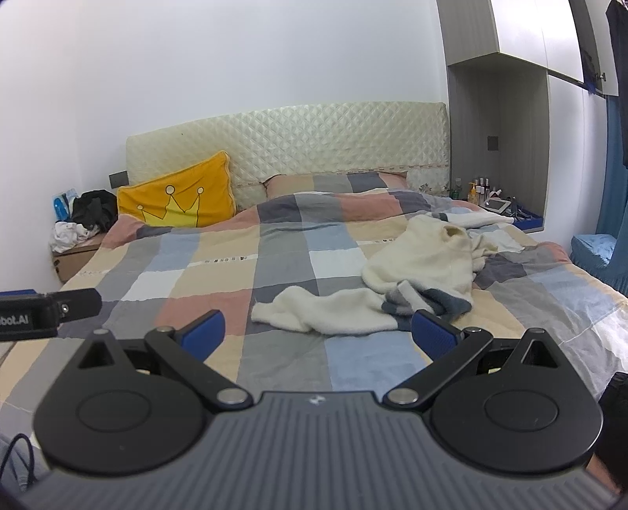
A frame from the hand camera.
which is nearer, pixel (391, 178) or pixel (97, 353)
Answer:
pixel (97, 353)
distance camera pixel (350, 59)
Report lengths in meters. Digits only.
Answer:
1.36
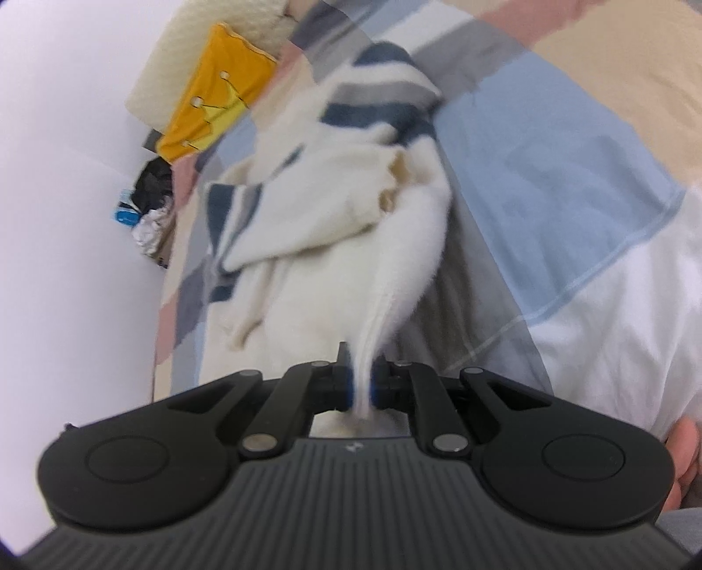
which is nearer, pixel (166, 215) or pixel (620, 164)
Answer:
pixel (620, 164)
distance camera pixel (398, 81)
Report lengths in meters. Digits only.
Answer:
0.34
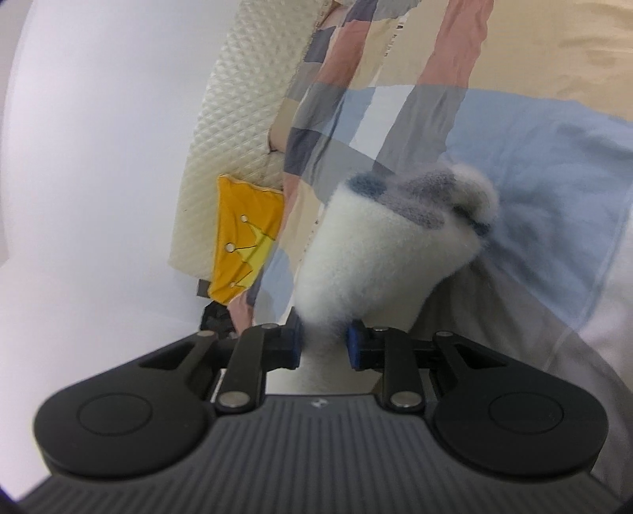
which is nearer, pixel (204, 174) or pixel (489, 171)
Answer:
pixel (489, 171)
distance camera pixel (484, 332)
Report lengths in meters. Digits only.
Answer:
0.21
